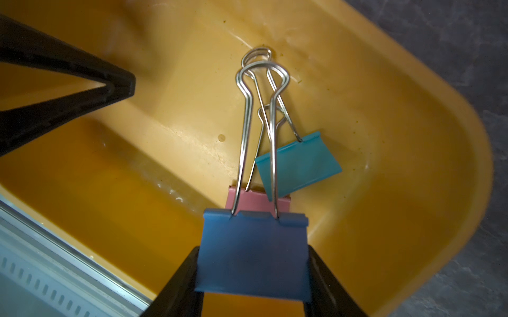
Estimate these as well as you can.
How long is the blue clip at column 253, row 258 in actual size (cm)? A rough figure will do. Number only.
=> 5
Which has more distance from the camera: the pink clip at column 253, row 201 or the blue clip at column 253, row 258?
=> pink clip
